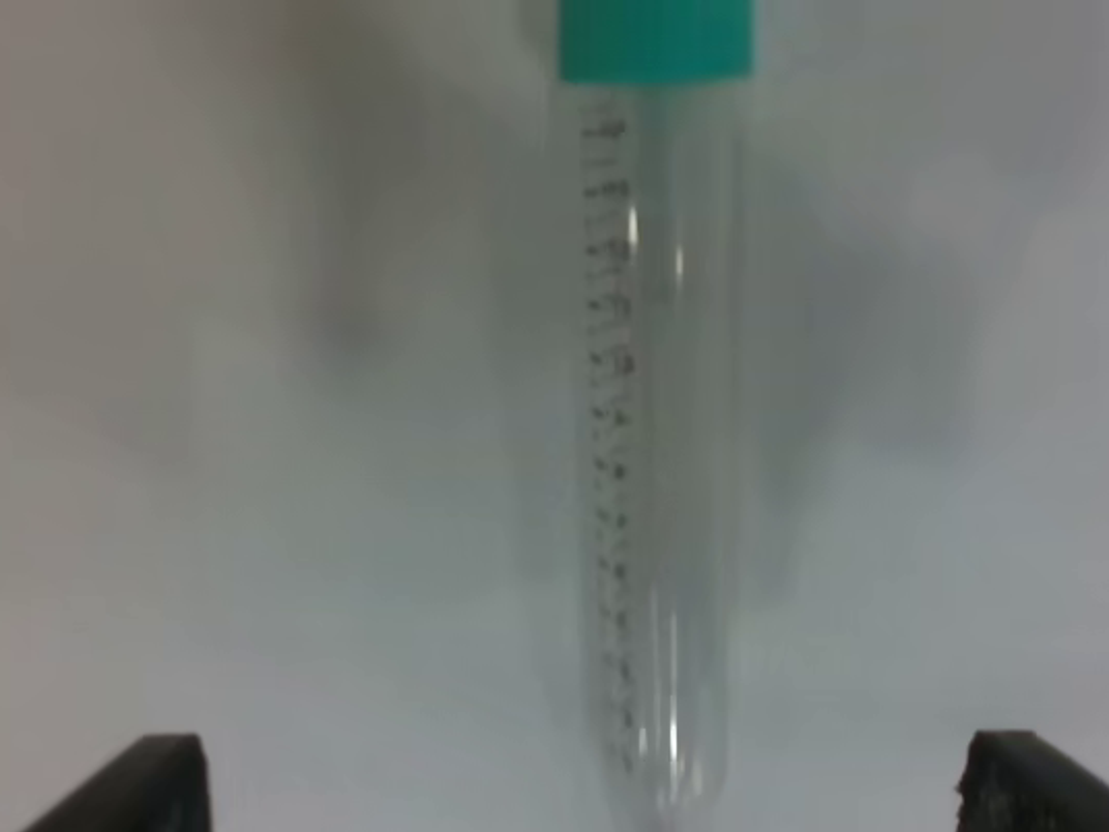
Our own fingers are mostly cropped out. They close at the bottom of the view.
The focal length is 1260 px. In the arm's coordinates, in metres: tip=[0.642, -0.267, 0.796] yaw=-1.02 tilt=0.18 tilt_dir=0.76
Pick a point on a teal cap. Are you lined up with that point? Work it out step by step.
Teal cap: at (615, 42)
Where the gripper would land: (564, 628)
Error right in the image: about 0.005 m
Error up in the image: about 0.075 m
Image right, in the arm's axes = (cos(yaw), sin(yaw)) = (cos(-1.02), sin(-1.02)) = (0.523, -0.852)
Image up, in the arm's axes = (-sin(yaw), cos(yaw)) = (0.852, 0.523)
Move = error right * image right + error up * image up = 0.005 * (0.523, -0.852) + 0.075 * (0.852, 0.523) = (0.067, 0.035) m
New position = tip + move = (0.642, -0.267) + (0.067, 0.035) = (0.709, -0.232) m
Length of the move = sqrt(0.067^2 + 0.035^2) = 0.076 m
Lined up (within 0.02 m)? 0.076 >= 0.02, so no
